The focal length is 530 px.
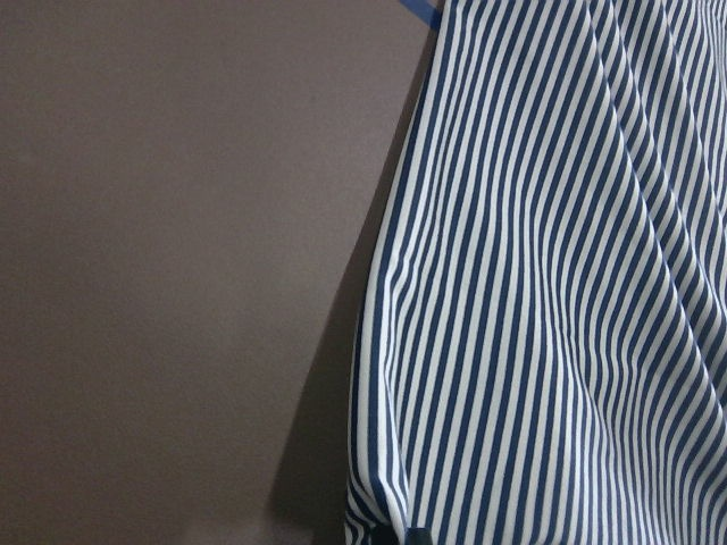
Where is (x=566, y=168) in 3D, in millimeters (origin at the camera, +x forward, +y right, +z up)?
(229, 88, 46)

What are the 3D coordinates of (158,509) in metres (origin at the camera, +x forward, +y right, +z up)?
(0.150, -0.058, -0.066)

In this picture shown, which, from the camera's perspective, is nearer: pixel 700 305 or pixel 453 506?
pixel 453 506

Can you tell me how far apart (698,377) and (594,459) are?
0.073 meters

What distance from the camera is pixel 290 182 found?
0.600ft

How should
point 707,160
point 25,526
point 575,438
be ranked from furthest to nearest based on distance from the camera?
point 707,160, point 575,438, point 25,526

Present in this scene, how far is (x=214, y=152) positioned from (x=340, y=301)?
65 millimetres

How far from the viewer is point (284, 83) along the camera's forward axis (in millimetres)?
188

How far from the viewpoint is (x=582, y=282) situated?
0.226 meters

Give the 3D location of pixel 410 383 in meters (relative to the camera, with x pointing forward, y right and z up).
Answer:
(0.183, 0.016, -0.037)

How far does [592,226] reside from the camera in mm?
229

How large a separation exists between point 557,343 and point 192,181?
0.148 m

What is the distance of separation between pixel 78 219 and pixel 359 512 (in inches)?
4.64

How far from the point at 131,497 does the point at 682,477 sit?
22.6cm

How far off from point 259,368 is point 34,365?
0.202ft

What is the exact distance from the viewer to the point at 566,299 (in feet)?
0.725

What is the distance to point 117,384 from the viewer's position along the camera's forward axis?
15.0 centimetres

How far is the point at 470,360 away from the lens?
190 millimetres

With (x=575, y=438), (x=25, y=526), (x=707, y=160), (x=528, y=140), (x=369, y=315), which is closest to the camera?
(x=25, y=526)

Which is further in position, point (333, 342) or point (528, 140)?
point (528, 140)

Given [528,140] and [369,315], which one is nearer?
[369,315]

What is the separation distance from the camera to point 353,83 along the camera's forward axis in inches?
7.90

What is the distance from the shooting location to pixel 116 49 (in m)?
0.163
